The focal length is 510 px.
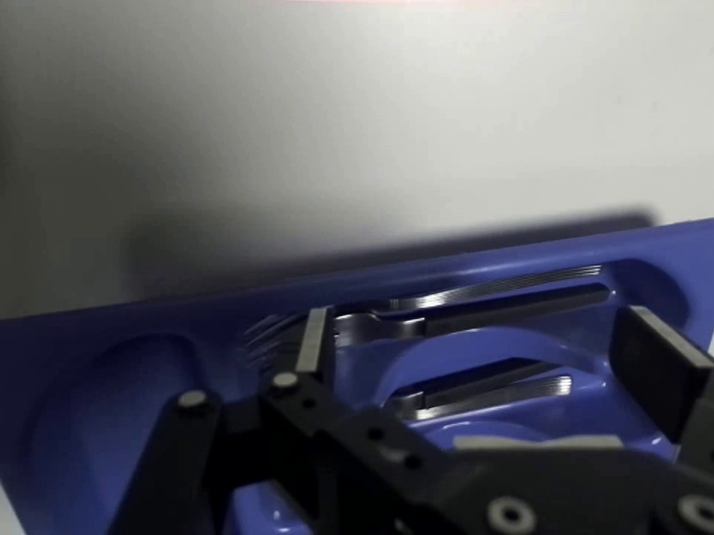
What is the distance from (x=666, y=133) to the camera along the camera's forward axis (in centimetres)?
26.7

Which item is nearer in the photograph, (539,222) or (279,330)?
(279,330)

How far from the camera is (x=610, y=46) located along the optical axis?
23.9 cm

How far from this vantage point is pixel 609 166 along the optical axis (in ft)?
0.882

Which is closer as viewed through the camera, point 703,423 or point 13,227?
point 703,423

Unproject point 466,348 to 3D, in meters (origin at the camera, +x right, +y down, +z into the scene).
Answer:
(0.060, 0.044, 0.275)

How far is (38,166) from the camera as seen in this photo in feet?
0.691

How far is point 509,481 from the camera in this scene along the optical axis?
3.05 inches

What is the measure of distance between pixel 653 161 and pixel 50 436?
32.6cm

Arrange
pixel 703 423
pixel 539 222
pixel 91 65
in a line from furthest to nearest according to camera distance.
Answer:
pixel 539 222, pixel 91 65, pixel 703 423

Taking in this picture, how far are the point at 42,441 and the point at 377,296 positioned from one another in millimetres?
156

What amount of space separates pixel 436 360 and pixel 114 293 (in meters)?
0.164

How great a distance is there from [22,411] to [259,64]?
171 millimetres

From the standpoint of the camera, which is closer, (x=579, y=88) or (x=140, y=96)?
(x=140, y=96)

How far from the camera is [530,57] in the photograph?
233 mm

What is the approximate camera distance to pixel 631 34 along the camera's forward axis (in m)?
0.239

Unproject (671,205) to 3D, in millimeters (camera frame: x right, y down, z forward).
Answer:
(182, -36, 290)

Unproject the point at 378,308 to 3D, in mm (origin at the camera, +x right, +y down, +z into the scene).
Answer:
(11, 20, 250)

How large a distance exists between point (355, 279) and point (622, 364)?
10.8 cm

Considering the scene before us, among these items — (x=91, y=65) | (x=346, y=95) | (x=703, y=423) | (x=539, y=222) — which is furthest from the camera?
(x=539, y=222)

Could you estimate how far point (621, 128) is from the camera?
260 millimetres

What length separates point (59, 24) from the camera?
0.190 metres
